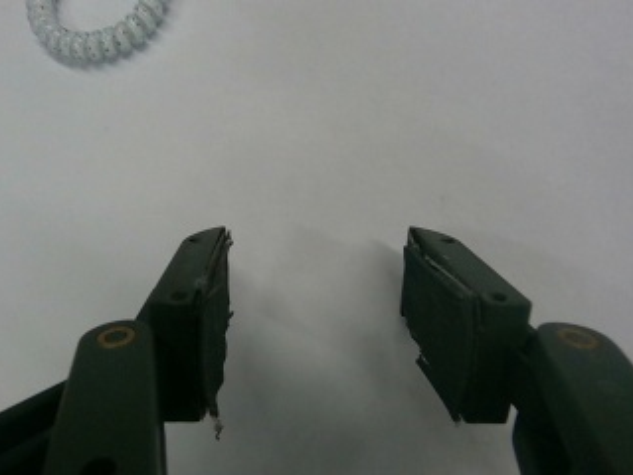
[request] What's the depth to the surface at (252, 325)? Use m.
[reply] 0.118 metres from the camera.
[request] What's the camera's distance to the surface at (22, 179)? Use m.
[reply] Roughly 0.135 metres.
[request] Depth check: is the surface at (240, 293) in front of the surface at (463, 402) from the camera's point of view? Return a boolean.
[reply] false
